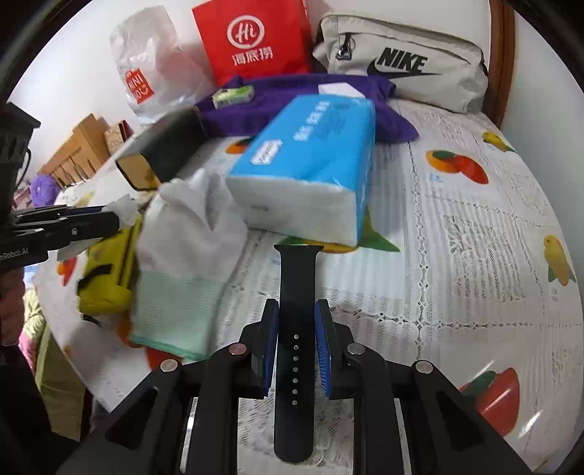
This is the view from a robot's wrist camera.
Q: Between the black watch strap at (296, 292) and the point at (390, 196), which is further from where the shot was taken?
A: point at (390, 196)
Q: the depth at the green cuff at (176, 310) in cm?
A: 14.1
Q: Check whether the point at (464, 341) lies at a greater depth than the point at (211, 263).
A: nope
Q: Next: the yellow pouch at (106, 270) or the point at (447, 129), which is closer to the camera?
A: yellow pouch at (106, 270)
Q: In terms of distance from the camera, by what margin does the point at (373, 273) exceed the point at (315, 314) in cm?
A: 3.0
